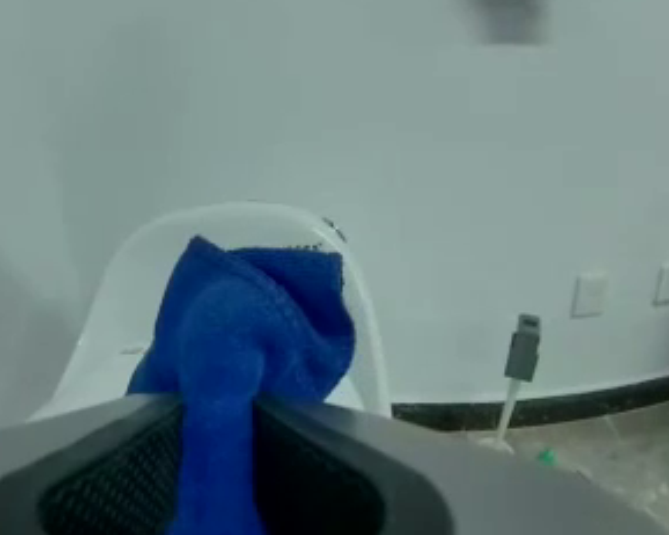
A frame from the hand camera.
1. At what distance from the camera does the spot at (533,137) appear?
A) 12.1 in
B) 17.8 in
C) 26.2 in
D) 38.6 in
C
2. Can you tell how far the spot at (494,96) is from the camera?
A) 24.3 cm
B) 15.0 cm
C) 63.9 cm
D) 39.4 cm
C
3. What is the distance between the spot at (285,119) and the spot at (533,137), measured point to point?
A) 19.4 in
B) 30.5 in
A
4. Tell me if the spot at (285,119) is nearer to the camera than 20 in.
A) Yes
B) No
B
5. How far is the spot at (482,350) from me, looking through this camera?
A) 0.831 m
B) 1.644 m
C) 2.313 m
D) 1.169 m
A
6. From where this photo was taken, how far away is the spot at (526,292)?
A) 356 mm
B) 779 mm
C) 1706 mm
B
